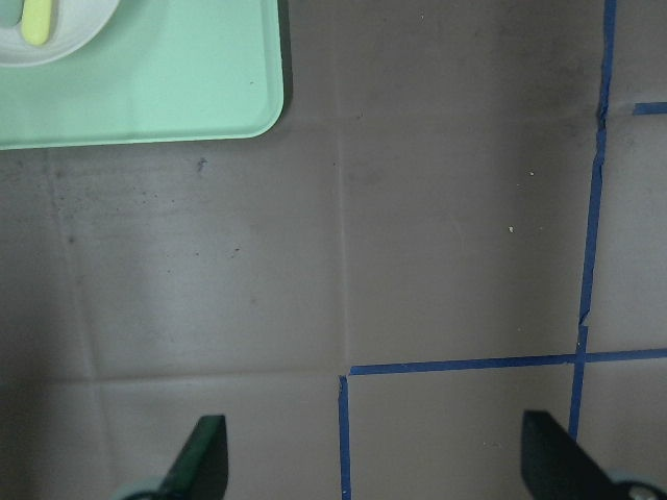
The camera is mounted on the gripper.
Measured horizontally, which side edge of the photo is a longer distance from the tray at pixel (177, 70): right or left?
right
Placing a thin print of this photo face up on a lightbox and looking down, which side would the tray at pixel (177, 70) appear on: left or right?
left
